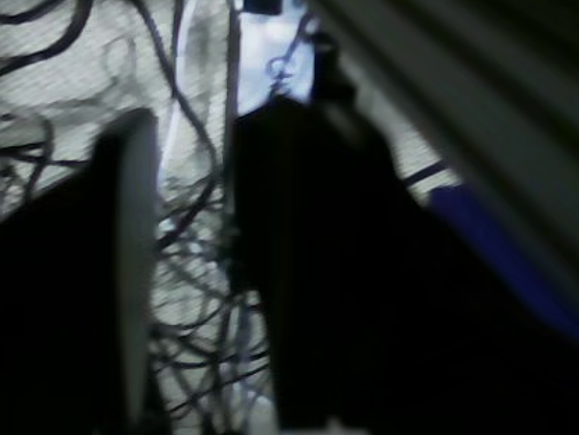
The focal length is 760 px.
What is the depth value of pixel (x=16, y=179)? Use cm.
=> The depth is 67.9 centimeters.
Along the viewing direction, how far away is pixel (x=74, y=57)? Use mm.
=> 631 millimeters or so.
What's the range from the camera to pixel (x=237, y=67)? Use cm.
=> About 63.4 centimeters from the camera.
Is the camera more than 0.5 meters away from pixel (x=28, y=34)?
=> yes
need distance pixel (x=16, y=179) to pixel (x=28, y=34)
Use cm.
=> roughly 13.8 centimeters
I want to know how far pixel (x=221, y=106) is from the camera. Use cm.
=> Maybe 67.4 centimeters.
